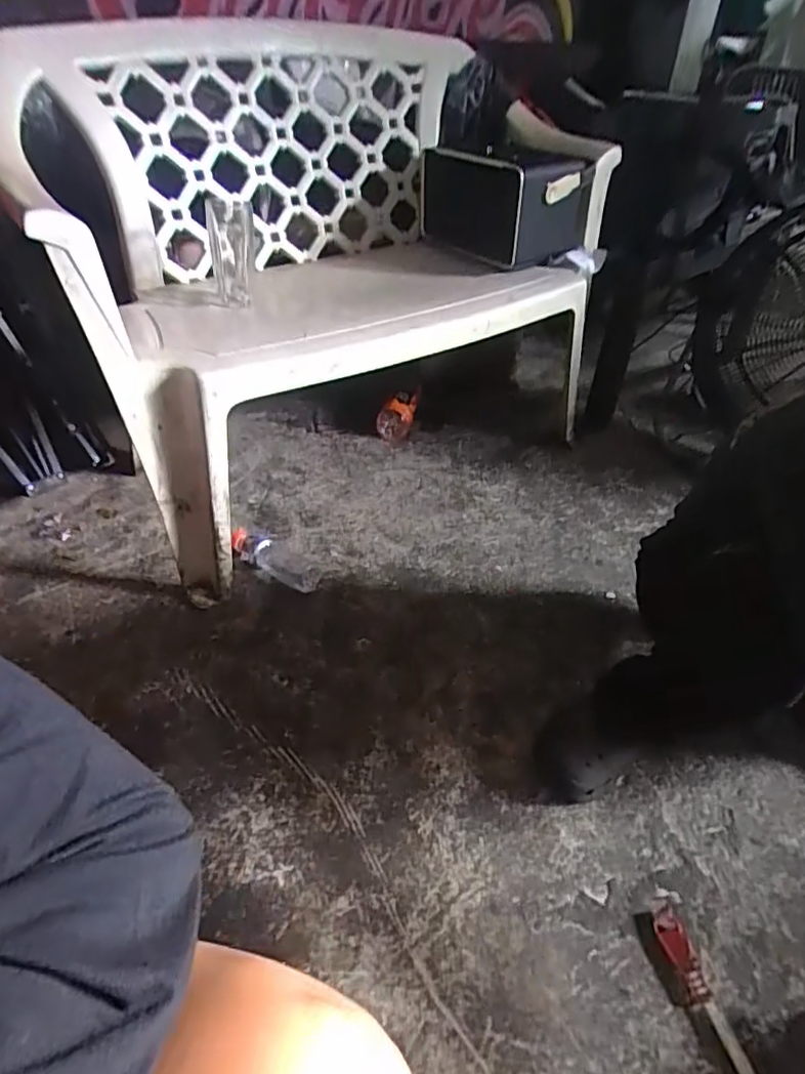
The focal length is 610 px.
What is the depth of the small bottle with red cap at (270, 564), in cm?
115.4
